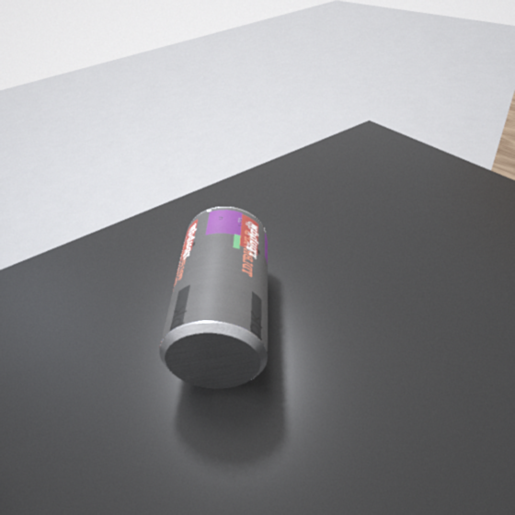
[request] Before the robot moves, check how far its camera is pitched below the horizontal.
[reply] 41°
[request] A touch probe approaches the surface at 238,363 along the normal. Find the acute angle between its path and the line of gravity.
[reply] 90°
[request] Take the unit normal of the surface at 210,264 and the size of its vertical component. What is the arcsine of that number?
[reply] 88°
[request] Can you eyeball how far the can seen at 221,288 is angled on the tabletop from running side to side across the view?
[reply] 89°
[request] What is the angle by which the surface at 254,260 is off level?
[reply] 52°
